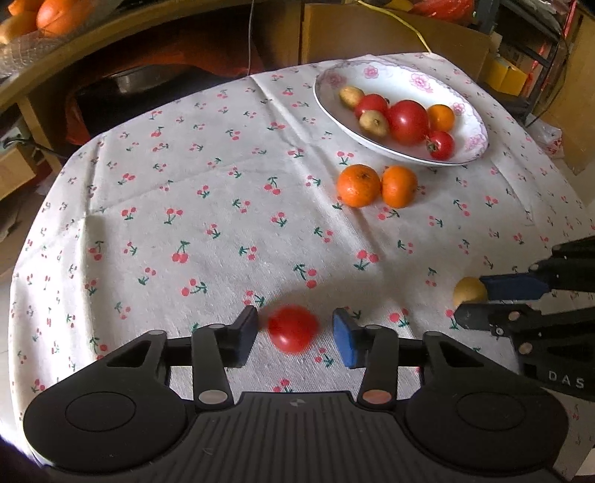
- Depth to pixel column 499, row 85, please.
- ~64.7 cm
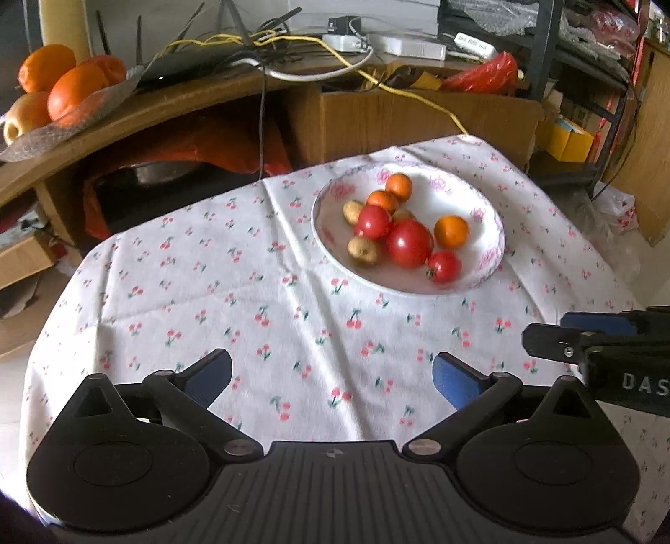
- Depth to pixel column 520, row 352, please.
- ~22.2 cm
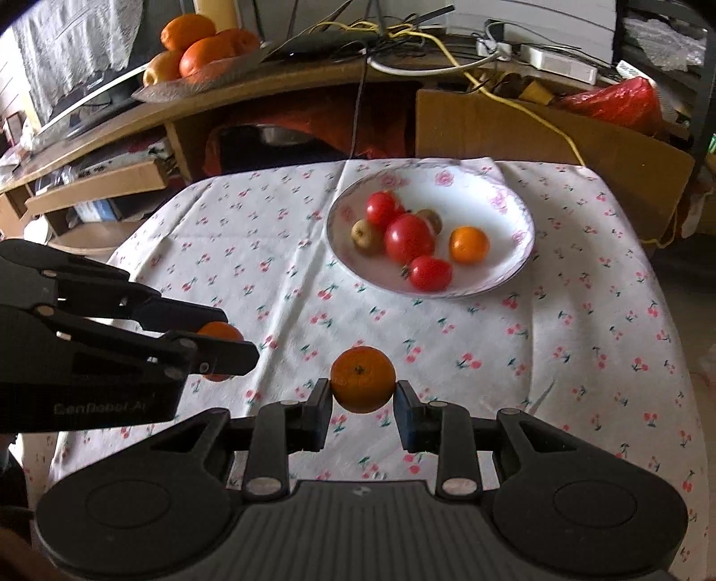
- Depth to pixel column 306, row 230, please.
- ~32.8 cm
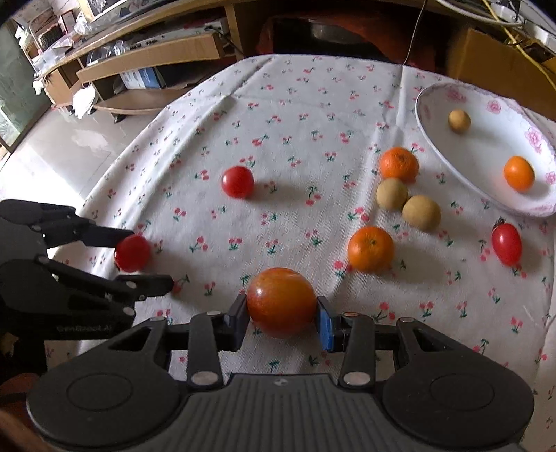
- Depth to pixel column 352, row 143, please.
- ~22.5 cm
